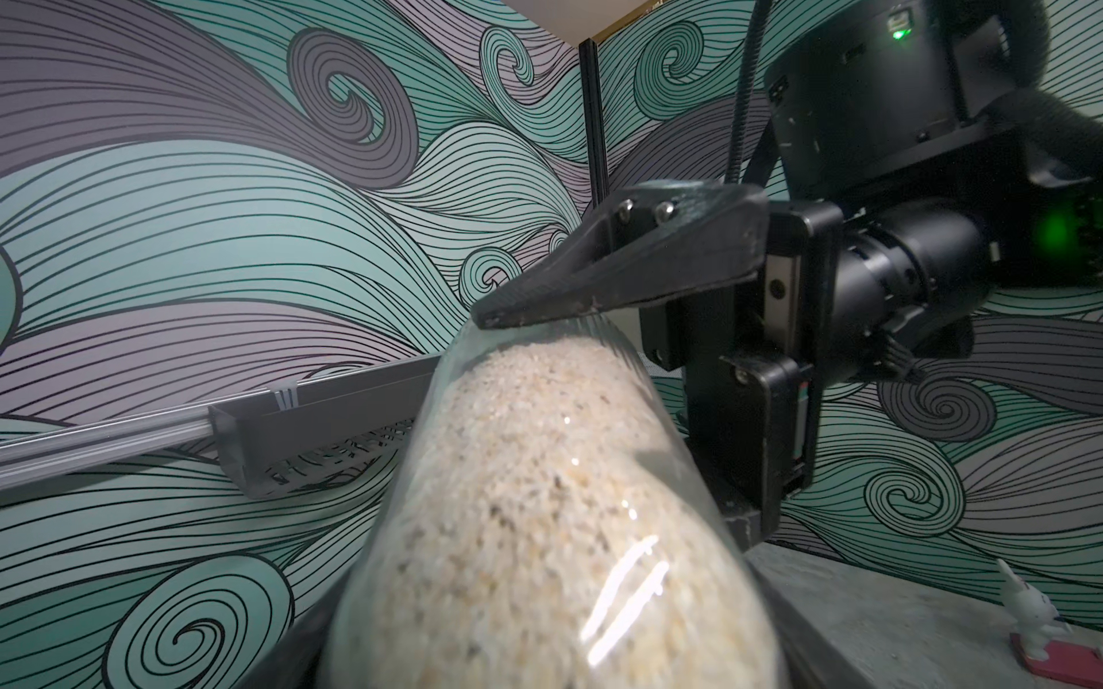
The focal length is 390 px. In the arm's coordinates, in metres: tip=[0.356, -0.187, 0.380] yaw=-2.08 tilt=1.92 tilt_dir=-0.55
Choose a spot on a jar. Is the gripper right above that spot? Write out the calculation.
Jar: pixel (537, 507)
Going straight down, the gripper lands at: (545, 570)
Gap right in the image ≈ 0.003 m
Gap up in the image ≈ -0.028 m (as if seen from straight overhead; perspective puts the point's pixel above the landing spot)
Image right, in the arm's axes = (cos(yaw), sin(yaw)) = (cos(-2.08), sin(-2.08)) = (-0.487, -0.873)
Image up, in the arm's axes = (-sin(yaw), cos(yaw)) = (0.873, -0.487)
Move = gap right × image right + gap up × image up = 0.003 × (-0.487, -0.873) + (-0.028) × (0.873, -0.487) = (-0.026, 0.011) m
Target = tip + move = (0.356, -0.187) + (-0.026, 0.011) = (0.330, -0.176) m
Distance to move = √((-0.026)² + 0.011²) = 0.028 m
Lined up (within 0.02 m)? 0.028 ≥ 0.02, so no
